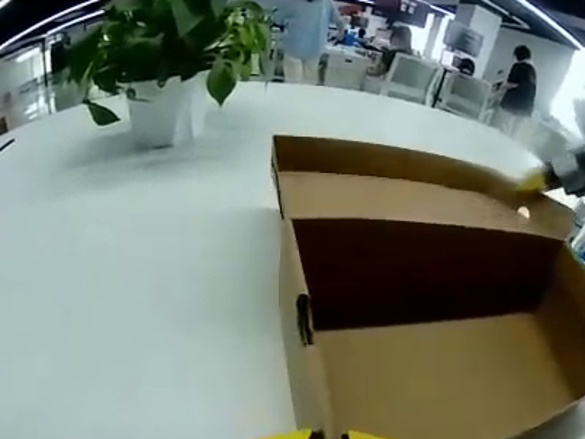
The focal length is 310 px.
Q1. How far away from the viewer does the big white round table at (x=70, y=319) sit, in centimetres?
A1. 22

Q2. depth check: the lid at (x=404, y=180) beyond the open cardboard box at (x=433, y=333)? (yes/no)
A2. Yes.

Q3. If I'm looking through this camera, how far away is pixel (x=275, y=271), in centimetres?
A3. 28

